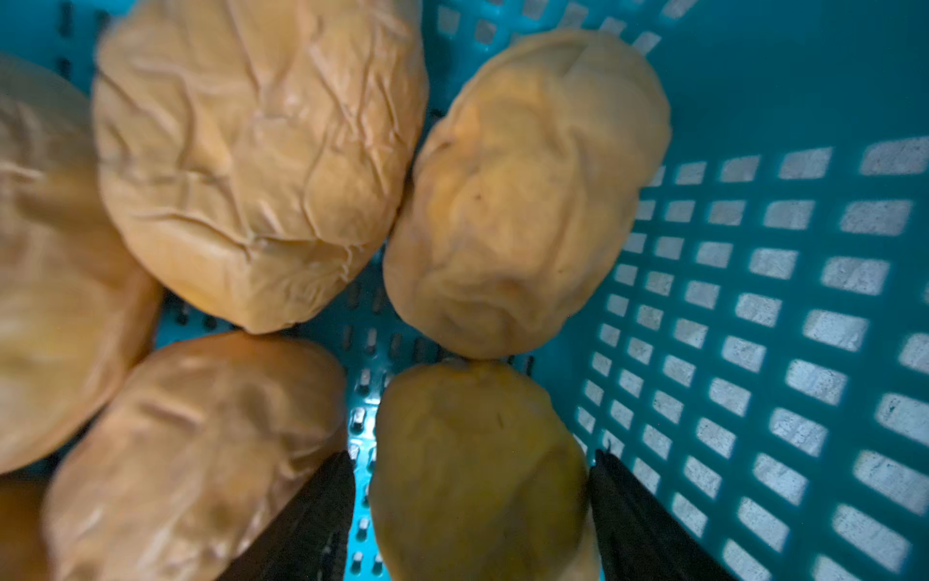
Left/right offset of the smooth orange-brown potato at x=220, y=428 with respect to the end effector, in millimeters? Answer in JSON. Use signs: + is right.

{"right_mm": -61}

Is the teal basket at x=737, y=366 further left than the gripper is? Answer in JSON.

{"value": false}

